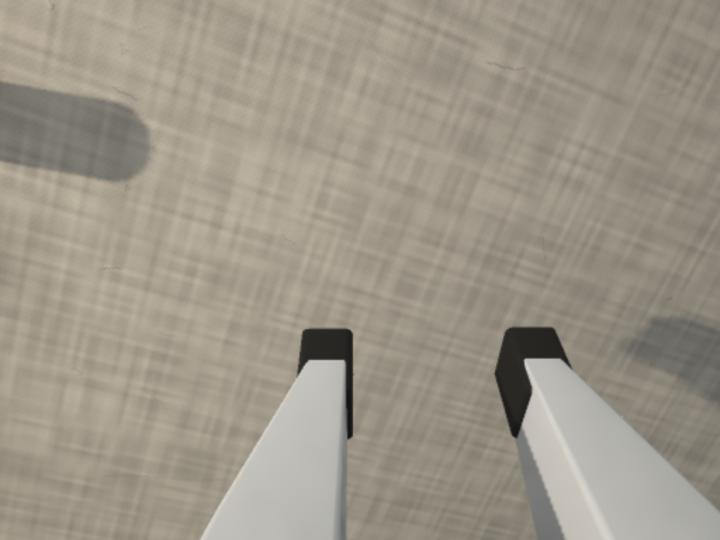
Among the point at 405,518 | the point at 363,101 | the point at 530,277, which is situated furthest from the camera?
the point at 405,518

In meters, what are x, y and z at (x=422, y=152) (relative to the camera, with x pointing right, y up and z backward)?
(0.018, 0.033, -0.140)

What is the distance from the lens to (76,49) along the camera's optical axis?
0.123 m

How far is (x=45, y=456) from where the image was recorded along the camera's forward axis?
0.157 meters

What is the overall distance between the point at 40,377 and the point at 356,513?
0.112 meters

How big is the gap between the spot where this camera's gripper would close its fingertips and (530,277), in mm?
70

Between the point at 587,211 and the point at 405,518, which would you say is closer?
the point at 587,211

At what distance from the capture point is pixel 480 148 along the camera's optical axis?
0.141 m

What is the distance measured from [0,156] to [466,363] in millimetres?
144

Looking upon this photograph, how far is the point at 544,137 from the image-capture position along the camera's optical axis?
0.142 metres

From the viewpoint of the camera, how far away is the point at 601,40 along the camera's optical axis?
13.5cm

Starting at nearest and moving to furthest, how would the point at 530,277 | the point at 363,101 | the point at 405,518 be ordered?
the point at 363,101, the point at 530,277, the point at 405,518

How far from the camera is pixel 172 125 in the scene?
0.430 ft

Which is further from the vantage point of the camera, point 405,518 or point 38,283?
point 405,518

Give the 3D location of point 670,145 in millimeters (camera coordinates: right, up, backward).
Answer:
(91, 36, -146)

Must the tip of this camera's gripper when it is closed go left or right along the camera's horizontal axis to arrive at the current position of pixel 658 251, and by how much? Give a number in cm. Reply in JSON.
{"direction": "right", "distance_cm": 8.1}

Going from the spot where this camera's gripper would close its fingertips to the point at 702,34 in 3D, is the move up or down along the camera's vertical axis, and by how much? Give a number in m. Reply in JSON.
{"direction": "up", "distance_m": 0.081}

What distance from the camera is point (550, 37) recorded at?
5.26 inches

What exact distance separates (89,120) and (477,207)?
10.7 centimetres

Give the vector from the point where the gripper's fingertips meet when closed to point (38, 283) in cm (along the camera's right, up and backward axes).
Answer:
(-10.3, 1.3, -4.1)

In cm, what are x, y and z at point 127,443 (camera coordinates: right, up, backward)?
(-7.4, -5.5, -15.9)

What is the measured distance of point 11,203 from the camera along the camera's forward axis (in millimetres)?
133

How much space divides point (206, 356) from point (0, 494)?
0.270 ft

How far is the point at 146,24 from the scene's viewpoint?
0.404ft

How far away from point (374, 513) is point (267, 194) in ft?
0.388

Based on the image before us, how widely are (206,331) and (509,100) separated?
110 millimetres
